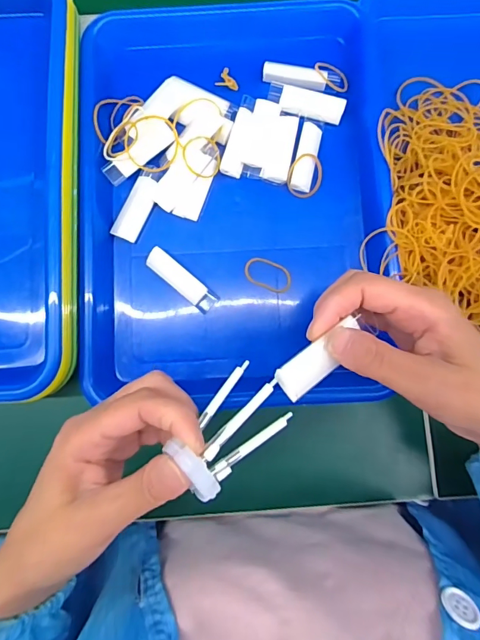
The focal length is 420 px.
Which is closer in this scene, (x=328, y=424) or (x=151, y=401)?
(x=151, y=401)

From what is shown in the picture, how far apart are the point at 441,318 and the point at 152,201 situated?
23.7 centimetres

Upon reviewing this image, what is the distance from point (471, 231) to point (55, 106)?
0.336 metres

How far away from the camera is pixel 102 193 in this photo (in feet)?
1.118

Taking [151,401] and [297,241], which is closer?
[151,401]

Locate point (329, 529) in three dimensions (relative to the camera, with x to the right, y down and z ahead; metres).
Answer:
(0.062, 0.142, 0.316)

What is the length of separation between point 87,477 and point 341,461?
0.219 meters

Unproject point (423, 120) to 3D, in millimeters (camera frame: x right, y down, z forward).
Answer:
(158, -172, 336)

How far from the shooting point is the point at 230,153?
0.335m

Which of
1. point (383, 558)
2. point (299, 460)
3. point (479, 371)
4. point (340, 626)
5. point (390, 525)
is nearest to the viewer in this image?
point (479, 371)

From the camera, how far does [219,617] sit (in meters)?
0.252

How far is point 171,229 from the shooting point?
0.350 meters

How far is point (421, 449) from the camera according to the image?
1.172 feet

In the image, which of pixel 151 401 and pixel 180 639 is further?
pixel 180 639

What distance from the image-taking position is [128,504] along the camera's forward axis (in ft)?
0.739

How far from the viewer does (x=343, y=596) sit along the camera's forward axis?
254 mm

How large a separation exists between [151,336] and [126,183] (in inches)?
5.21

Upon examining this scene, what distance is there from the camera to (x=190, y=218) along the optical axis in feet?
1.136

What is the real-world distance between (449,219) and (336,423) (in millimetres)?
194

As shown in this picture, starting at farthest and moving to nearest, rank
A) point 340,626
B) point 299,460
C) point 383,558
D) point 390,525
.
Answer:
point 299,460 > point 390,525 > point 383,558 > point 340,626

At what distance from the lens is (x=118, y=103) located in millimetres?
342

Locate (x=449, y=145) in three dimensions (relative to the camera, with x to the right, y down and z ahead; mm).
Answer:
(171, -143, 322)

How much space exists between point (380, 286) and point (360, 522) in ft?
0.624
